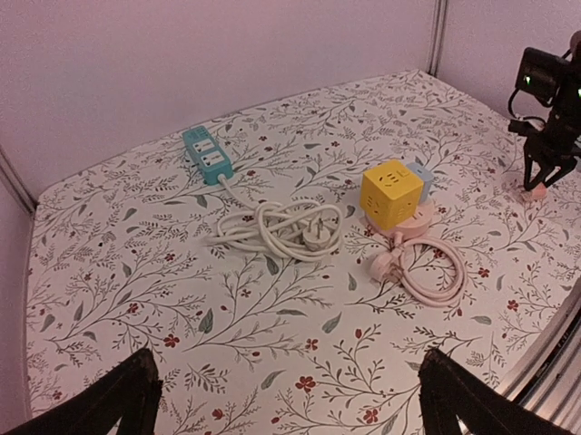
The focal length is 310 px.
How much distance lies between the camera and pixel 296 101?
27.78 inches

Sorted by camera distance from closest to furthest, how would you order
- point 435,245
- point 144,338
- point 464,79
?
point 144,338, point 435,245, point 464,79

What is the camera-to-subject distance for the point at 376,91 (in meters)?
0.733

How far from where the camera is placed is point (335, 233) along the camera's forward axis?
1.302 ft

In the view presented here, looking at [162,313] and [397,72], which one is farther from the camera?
[397,72]

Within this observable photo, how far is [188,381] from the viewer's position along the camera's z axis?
11.55 inches

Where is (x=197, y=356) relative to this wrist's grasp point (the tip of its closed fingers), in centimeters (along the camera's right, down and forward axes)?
(-10.3, 11.1, 22.2)

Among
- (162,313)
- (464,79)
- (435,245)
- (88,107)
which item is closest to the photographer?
(162,313)

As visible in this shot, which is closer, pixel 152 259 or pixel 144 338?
pixel 144 338

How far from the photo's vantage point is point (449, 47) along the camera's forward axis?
783mm

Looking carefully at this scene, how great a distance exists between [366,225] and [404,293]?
118 mm

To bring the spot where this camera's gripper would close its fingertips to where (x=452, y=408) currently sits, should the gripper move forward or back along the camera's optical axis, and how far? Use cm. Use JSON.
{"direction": "back", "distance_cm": 2.2}

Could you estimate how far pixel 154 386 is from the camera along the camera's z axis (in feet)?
0.298

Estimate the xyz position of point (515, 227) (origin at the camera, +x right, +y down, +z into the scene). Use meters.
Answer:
(0.371, 0.024, 0.411)

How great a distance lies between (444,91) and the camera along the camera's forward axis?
74.3 cm

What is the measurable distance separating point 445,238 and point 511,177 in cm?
24.7

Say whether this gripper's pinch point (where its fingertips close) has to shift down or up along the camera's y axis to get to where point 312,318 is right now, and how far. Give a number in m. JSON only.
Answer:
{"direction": "down", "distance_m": 0.070}

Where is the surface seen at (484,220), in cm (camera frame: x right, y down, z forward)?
(31.2, 1.3, 42.4)

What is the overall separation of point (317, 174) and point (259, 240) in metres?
0.165

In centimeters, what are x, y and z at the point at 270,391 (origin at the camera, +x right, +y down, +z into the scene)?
(-1.7, 18.7, 28.6)

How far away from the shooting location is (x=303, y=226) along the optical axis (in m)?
0.412

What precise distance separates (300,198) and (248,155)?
0.151 metres

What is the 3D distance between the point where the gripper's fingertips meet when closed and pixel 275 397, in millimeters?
235

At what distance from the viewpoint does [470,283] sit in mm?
355

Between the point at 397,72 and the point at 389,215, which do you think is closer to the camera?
the point at 389,215

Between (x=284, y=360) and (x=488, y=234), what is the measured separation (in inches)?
13.78

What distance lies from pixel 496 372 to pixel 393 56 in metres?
0.824
